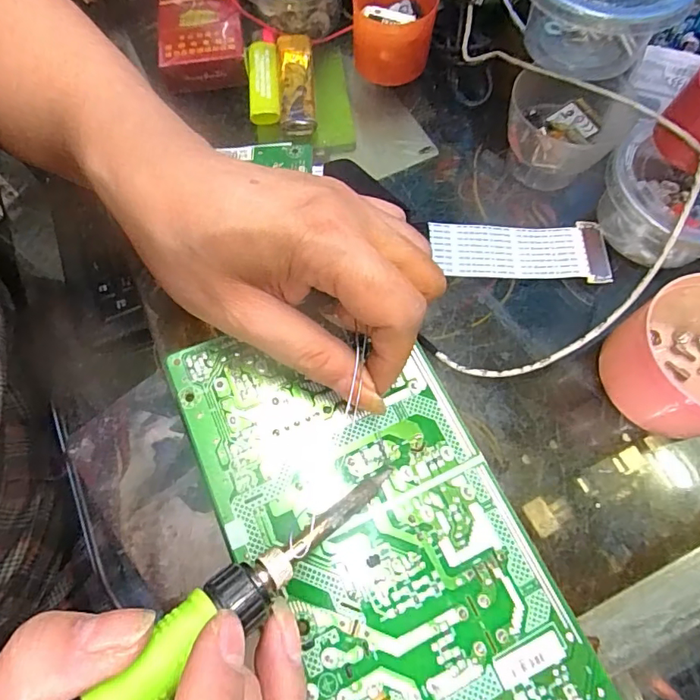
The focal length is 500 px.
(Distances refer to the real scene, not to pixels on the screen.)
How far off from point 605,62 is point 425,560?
0.271 metres

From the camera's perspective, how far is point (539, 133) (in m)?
0.274

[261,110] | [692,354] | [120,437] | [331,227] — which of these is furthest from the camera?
[120,437]

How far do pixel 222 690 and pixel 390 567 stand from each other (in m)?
0.087

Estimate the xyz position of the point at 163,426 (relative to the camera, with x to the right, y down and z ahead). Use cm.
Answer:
(-13.9, 5.6, 36.8)

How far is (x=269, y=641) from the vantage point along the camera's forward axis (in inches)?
6.79

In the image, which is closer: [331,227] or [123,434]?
[331,227]

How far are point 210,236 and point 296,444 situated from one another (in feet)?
0.316

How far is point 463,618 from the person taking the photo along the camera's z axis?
7.95 inches

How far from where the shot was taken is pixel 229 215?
179mm

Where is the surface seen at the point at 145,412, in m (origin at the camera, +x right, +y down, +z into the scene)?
(-0.154, 0.047, 0.371)

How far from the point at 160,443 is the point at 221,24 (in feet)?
0.958

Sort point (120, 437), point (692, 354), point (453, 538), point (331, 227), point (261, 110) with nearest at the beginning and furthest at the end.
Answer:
1. point (331, 227)
2. point (453, 538)
3. point (692, 354)
4. point (261, 110)
5. point (120, 437)

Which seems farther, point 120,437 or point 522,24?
point 120,437

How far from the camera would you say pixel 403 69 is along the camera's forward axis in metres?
0.316

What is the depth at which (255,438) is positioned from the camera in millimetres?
218

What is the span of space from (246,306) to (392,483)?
0.319 ft

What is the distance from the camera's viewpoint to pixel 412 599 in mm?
203

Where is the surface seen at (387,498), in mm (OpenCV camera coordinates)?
(16, 62, 215)

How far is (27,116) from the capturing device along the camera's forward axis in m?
0.241

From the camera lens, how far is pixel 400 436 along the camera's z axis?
0.225 meters

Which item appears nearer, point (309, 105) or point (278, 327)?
point (278, 327)

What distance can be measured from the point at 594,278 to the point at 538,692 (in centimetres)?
19.4
